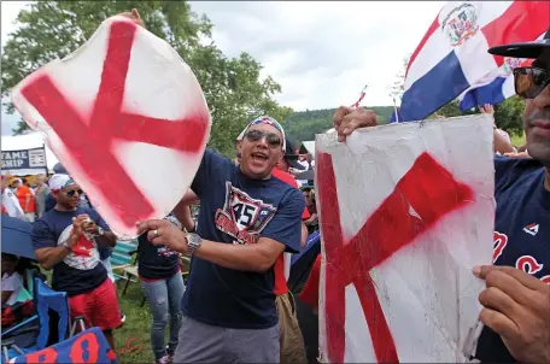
### What's the distance from my viewpoint to the eyeglasses @ (267, 135), in m? Format: JSON
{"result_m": 2.64}

### Would you say the navy t-shirt @ (239, 225) is behind the cardboard k sign @ (121, 122), depth-wise, from the camera's view? Format: JSON
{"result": true}

### Distance between the eyeglasses @ (267, 135) and the cardboard k sign @ (121, 122) please
Give it in m. Format: JSON
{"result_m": 0.79}

### Estimate how far from the lens the bandana headband @ (264, 122) is. Give it in m. Format: JSON
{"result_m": 2.71}

### Could you tell me how far apart the point at (124, 133) and the navy t-shirt @ (239, 225) really are, in m? Format: JSON
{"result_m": 0.70}

### Tell me the distance from the viewpoint to the point at (370, 242). Give it in m. Format: JSON
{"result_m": 1.75}

### Distance, the bandana headband @ (264, 122) to the point at (120, 28), in m? Format: JSON
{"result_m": 0.88}

### depth of the point at (124, 133)
Give it in m. Format: JSON
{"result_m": 2.00}

